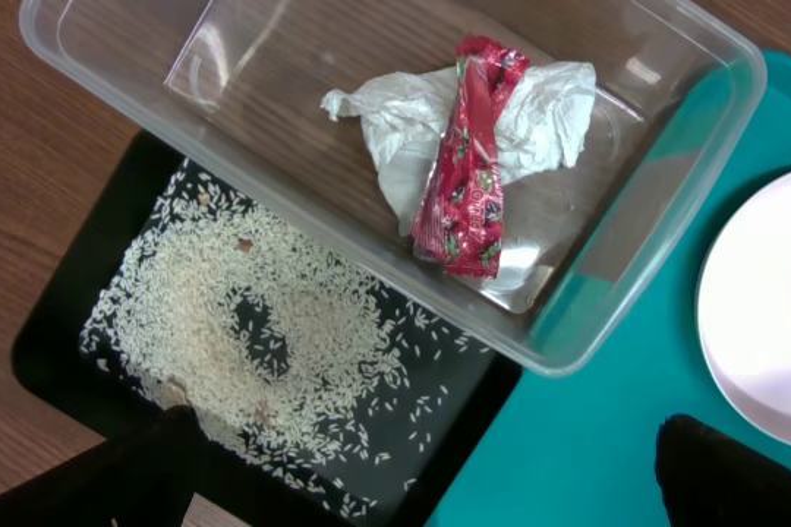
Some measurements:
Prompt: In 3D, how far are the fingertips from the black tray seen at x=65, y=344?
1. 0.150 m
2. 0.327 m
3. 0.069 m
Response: 2. 0.327 m

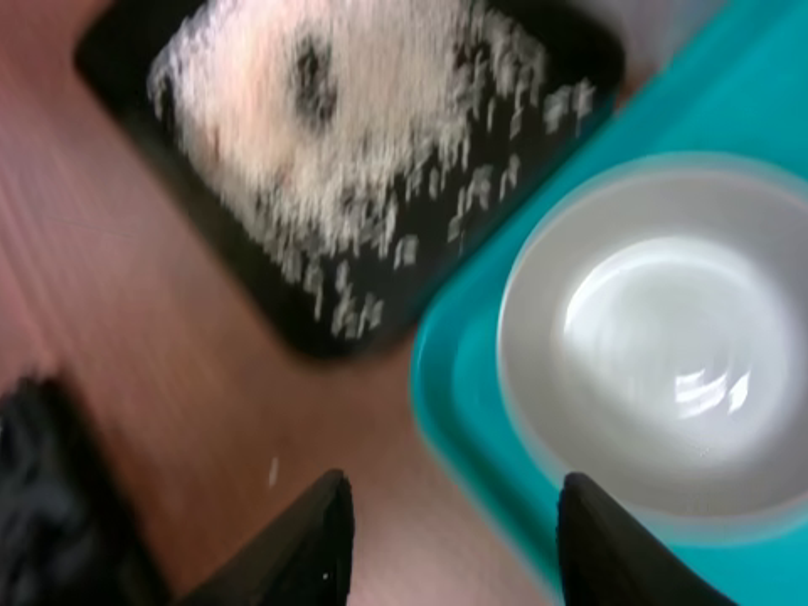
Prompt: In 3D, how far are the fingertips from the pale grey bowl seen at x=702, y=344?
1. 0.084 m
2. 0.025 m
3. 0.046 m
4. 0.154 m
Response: 4. 0.154 m

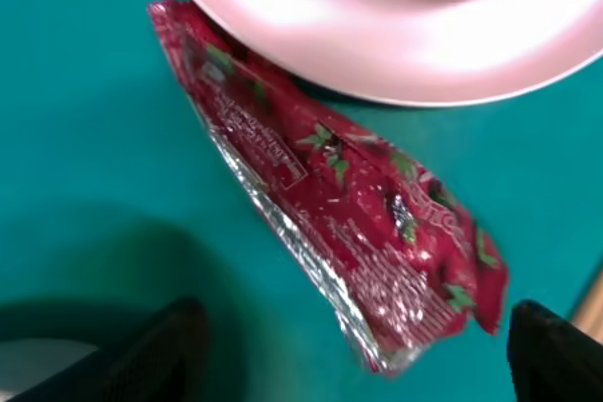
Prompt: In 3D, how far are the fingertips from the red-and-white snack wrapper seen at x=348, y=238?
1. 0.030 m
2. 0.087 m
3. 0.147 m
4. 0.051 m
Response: 1. 0.030 m

